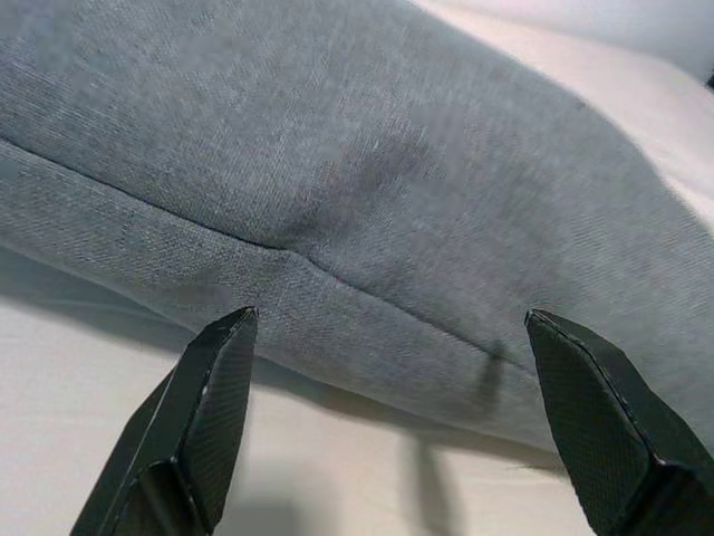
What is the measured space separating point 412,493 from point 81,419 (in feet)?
0.391

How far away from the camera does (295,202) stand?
0.352 feet

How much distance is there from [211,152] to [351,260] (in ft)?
0.141

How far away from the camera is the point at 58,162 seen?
10.6cm

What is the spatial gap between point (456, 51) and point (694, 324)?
0.109m

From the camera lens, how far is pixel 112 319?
0.179 meters

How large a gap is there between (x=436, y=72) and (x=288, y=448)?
0.447 ft

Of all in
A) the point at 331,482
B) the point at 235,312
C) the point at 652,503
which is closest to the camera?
the point at 652,503

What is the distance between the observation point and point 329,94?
11.5cm

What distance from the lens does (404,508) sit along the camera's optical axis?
0.161m

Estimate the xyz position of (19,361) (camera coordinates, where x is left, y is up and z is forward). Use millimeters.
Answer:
(121, -36, 161)

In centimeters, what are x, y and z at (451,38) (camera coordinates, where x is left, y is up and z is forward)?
(-3.2, 7.5, 15.1)

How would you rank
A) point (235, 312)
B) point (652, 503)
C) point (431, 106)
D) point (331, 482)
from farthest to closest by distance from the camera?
point (331, 482) → point (431, 106) → point (235, 312) → point (652, 503)

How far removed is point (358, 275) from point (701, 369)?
10.5cm

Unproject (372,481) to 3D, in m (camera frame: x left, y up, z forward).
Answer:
(-0.006, -0.080, 0.164)

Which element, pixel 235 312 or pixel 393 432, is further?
pixel 393 432

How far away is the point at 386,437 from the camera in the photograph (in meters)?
0.175

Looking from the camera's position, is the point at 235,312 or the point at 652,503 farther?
the point at 235,312

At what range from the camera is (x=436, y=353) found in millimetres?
130

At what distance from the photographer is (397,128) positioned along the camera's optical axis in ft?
0.376

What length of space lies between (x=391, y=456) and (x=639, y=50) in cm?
103.9

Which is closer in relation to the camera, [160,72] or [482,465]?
[160,72]

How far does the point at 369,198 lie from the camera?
0.114 meters
